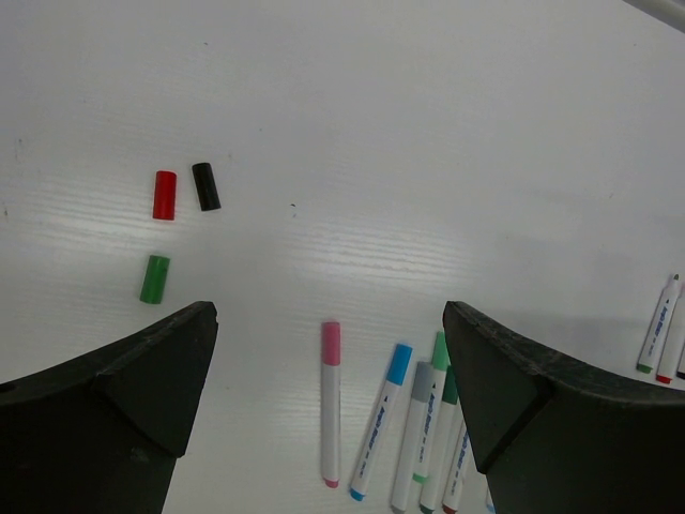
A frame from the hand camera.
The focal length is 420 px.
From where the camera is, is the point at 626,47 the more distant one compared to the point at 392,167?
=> Yes.
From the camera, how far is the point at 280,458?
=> Looks like 30.0 cm.
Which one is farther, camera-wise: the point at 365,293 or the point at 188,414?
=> I think the point at 365,293.
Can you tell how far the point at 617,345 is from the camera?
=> 41.7 cm from the camera.
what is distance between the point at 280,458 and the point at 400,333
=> Roughly 12.8 cm.
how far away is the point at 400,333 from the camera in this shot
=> 33.1 cm, roughly.
